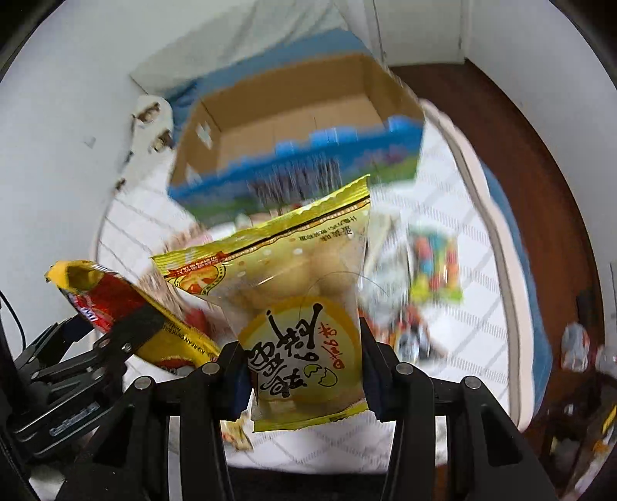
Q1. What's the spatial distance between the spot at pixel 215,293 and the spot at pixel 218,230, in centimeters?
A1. I'd say 28.5 cm.

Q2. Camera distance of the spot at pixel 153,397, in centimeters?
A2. Its depth is about 5.8 cm.

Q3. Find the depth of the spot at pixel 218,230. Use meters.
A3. 0.352 m from the camera.

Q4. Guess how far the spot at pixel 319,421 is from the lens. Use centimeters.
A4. Somewhere near 9.5 cm.

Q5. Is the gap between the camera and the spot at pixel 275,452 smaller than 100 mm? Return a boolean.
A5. False

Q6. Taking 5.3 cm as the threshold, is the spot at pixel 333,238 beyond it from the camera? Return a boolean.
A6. True

